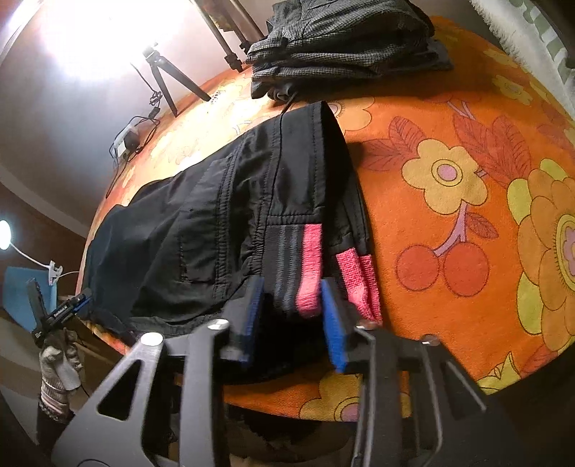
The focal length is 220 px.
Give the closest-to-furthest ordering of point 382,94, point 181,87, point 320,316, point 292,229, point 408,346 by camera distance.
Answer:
point 408,346
point 320,316
point 292,229
point 382,94
point 181,87

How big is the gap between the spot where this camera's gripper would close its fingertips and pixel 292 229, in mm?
36

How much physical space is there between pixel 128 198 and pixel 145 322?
0.331 meters

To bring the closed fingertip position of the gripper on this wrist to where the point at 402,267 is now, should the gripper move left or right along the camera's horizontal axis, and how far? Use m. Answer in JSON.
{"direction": "right", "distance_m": 0.070}

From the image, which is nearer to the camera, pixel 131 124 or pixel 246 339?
pixel 246 339

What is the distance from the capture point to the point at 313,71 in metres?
0.194

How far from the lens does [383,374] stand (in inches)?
2.00

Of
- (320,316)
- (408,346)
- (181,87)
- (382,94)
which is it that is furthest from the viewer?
(181,87)

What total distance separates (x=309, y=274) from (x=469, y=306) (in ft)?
0.336

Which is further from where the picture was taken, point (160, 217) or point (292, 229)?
point (160, 217)

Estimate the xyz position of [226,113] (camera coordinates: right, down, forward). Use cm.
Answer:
(-9.8, -18.3, 31.0)

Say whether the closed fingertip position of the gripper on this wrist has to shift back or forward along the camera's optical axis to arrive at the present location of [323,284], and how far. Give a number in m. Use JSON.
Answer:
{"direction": "back", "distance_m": 0.022}

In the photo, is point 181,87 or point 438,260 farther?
point 181,87

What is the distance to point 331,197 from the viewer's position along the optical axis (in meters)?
0.145

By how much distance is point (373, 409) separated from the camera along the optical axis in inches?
1.57

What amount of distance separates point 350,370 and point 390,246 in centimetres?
9.0

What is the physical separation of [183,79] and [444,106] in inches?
18.14

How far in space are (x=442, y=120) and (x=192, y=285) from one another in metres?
0.254

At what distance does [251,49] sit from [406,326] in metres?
0.315

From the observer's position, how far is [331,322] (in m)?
0.083

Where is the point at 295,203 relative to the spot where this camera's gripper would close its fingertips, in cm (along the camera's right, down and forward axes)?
(0.4, -5.2, 1.1)

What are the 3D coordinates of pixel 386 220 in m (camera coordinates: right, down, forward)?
(0.066, -0.005, 0.139)

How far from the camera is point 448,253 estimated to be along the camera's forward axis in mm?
112

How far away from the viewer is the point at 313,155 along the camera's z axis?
14.9 centimetres

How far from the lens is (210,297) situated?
0.466 ft

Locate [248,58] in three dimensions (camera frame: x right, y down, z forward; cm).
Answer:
(-4.9, -20.9, 21.1)

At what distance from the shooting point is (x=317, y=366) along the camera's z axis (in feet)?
0.383
